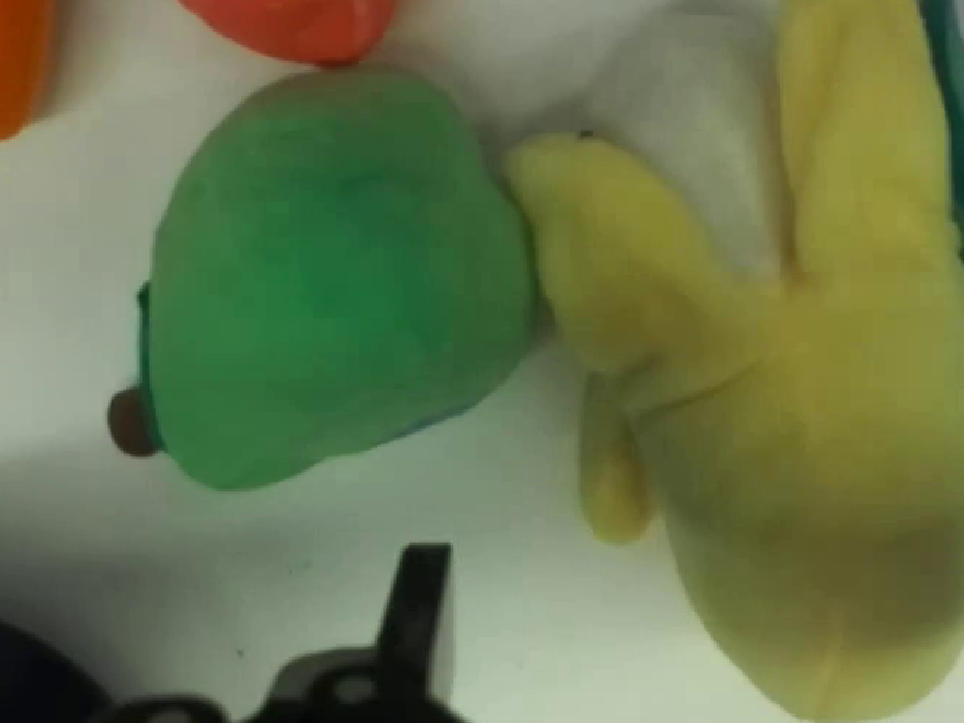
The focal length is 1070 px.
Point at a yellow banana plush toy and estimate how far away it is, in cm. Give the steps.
Position in the image: (739, 218)
Endpoints: (696, 12), (858, 719)
Apparent size = sqrt((858 - 696)**2 + (719 - 12)**2) = 725 px
True size ~ 12.1 cm
Depth = focal length * true size / apparent size = 1070 * 12.1 / 725 = 17.9 cm
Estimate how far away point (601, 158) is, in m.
0.171
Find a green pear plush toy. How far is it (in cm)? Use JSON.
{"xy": [338, 298], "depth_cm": 16.0}
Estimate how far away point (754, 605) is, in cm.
17.5
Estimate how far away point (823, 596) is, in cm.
17.0
